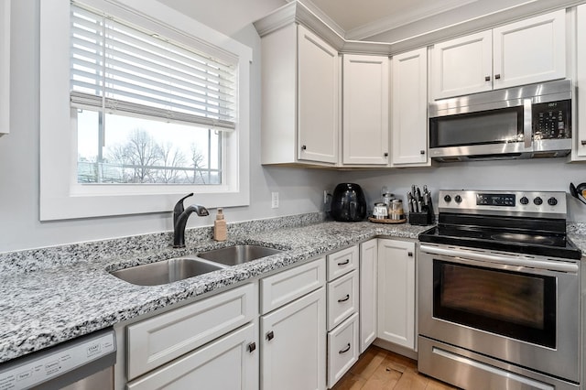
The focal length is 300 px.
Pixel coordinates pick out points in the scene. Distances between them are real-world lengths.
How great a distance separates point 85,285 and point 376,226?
6.20 ft

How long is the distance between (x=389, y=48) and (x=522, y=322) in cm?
211

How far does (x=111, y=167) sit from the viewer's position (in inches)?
57.0

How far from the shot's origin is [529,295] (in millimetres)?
1604

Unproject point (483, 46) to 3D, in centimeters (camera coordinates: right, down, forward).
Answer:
(132, -103, 206)

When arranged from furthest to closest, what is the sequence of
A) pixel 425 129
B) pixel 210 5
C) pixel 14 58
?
pixel 425 129 → pixel 210 5 → pixel 14 58

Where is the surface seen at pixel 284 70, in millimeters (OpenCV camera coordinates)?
(-59, -841, 1994)

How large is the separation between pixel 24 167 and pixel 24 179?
0.15 feet

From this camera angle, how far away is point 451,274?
1.83 meters

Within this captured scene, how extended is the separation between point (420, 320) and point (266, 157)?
1502mm

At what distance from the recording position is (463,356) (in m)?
1.80

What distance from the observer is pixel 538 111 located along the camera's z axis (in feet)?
6.02

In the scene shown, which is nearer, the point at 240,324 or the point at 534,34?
the point at 240,324

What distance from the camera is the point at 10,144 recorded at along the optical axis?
1.08m

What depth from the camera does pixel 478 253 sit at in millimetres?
1729

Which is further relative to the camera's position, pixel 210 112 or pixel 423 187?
pixel 423 187

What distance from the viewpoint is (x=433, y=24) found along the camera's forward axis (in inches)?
100

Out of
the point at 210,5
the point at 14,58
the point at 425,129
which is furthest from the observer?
the point at 425,129

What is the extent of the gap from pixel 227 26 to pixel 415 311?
224 cm

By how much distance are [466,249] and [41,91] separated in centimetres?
223

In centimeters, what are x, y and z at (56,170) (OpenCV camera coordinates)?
(-95, -10, 119)

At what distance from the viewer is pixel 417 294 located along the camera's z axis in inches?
78.2
